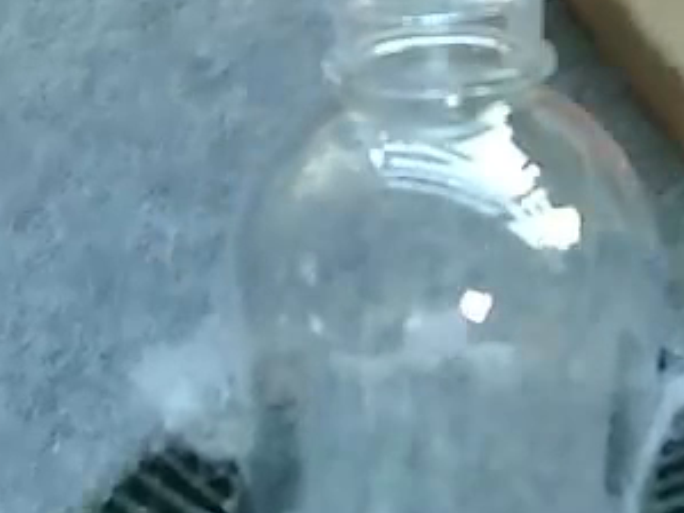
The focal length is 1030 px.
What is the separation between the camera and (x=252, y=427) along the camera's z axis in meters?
0.11

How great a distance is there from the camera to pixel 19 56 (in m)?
0.30

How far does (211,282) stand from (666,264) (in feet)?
0.36

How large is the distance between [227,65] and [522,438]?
0.19 meters

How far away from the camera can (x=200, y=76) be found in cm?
27.8

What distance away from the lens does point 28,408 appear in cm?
26.7

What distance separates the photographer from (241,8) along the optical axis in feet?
0.92

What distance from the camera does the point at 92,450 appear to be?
0.26 meters

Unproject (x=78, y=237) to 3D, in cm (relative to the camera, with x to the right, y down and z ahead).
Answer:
(-6.9, -0.5, 27.5)

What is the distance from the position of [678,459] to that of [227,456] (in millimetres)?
45

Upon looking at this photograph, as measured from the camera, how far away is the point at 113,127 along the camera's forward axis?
281mm

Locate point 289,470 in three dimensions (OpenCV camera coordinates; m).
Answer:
(-0.006, 0.023, 0.112)

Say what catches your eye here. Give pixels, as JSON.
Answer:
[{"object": "uncapped bottle", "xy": [444, 285]}]

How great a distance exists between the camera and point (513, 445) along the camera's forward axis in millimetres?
106

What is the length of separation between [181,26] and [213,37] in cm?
1.1
